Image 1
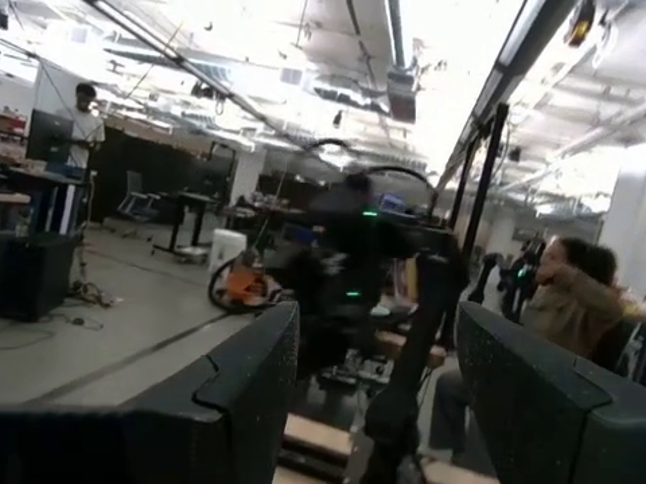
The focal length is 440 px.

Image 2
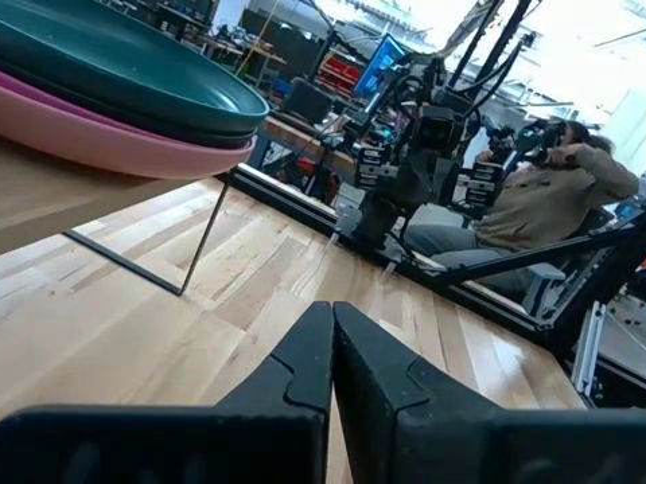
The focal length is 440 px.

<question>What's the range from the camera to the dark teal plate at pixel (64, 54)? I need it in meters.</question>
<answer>About 0.16 metres.</answer>
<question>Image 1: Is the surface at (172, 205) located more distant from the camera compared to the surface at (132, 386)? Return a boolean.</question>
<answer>True</answer>
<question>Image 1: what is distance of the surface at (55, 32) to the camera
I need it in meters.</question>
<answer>About 5.30 metres.</answer>
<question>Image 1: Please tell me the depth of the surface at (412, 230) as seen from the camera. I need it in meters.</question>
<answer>About 0.55 metres.</answer>
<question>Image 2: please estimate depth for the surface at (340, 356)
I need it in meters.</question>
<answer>About 0.09 metres.</answer>
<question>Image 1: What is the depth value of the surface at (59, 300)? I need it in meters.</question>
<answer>About 3.67 metres.</answer>
